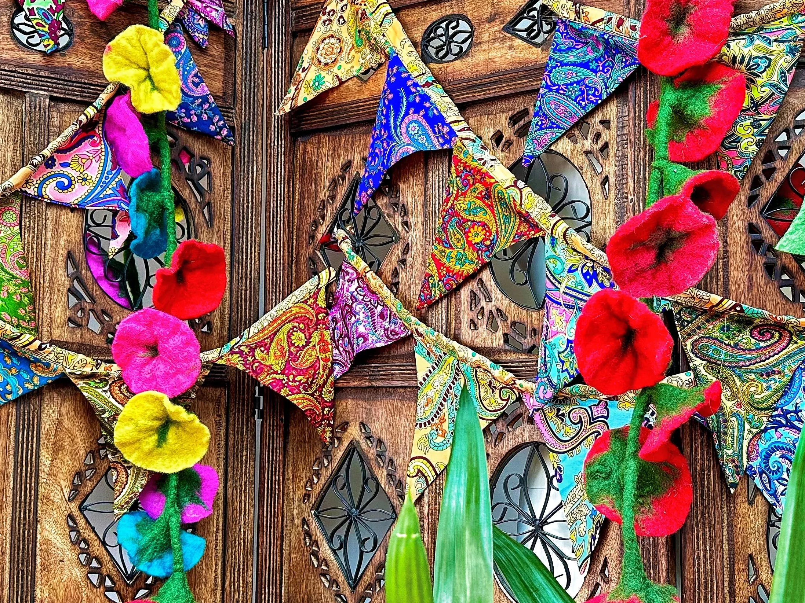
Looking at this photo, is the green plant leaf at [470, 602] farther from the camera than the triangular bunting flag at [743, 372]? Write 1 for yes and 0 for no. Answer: 0
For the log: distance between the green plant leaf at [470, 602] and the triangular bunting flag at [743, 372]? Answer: ~326 millimetres
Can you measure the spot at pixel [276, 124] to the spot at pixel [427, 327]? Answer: ~298 millimetres
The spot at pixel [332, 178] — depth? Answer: ~1290 millimetres
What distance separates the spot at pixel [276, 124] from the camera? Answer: ~1309 millimetres
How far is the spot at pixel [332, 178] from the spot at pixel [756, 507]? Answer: ~550 millimetres
